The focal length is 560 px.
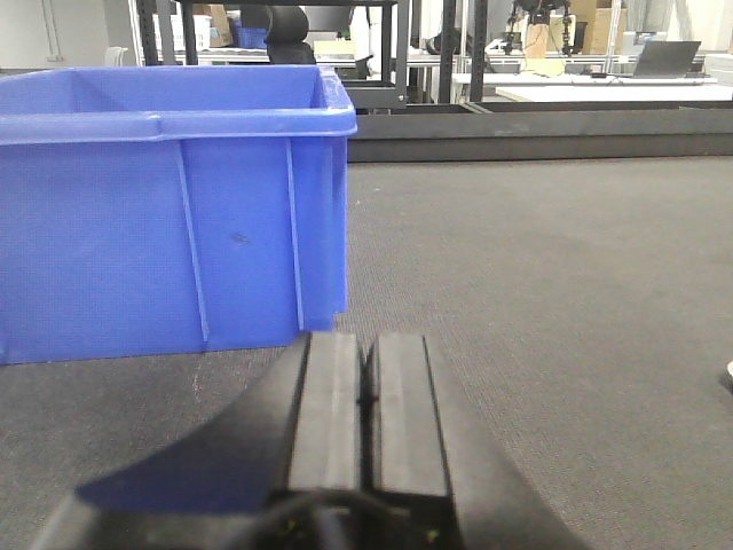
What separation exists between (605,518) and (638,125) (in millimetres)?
891

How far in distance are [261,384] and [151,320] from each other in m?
0.319

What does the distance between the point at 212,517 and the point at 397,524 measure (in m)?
0.021

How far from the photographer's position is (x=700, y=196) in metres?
0.793

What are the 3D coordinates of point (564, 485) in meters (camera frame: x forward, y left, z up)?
(0.289, -0.108, -0.119)

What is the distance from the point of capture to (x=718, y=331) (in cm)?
43.9

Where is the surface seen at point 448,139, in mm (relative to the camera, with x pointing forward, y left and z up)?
(977, -167, 191)

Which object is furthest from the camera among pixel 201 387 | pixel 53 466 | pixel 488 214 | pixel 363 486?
pixel 488 214

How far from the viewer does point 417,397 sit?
91mm

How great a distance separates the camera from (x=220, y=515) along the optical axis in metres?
0.061

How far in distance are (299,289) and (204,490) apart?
32.2 centimetres

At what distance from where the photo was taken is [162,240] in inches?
14.23

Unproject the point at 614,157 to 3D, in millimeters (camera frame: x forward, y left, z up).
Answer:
(1011, -467, 164)

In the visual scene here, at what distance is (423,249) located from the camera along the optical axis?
1.978 ft

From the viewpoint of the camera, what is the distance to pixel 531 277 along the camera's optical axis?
1.753 ft

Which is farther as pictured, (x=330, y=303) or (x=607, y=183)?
(x=607, y=183)

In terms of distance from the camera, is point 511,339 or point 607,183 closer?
point 511,339

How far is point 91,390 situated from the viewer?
14.27 inches

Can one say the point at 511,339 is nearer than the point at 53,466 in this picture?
No

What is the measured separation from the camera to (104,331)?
0.385 m

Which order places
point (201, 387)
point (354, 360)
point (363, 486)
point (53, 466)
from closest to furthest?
point (363, 486) < point (354, 360) < point (53, 466) < point (201, 387)

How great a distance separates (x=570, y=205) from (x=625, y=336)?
0.352 m
